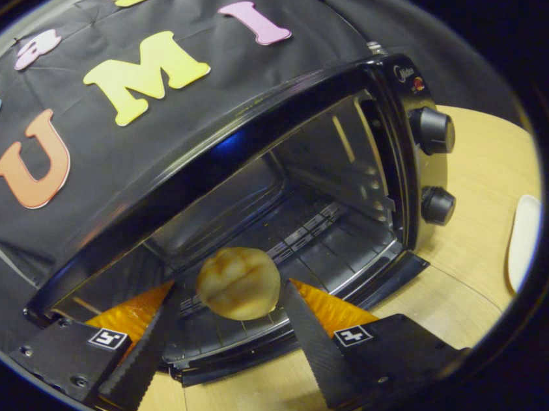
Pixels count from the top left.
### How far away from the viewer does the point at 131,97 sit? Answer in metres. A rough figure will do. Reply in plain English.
It's about 0.43 metres away.

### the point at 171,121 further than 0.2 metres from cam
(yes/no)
yes

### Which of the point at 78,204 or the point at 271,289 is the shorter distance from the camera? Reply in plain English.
The point at 271,289 is the nearer one.

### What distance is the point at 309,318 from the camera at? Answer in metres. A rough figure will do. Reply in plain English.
It's roughly 0.10 metres from the lens.

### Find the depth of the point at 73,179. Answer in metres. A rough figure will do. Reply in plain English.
That's 0.39 metres.

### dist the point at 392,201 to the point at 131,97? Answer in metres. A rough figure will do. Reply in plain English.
Roughly 0.68 metres in a straight line.

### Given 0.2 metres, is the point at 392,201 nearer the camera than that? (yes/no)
yes

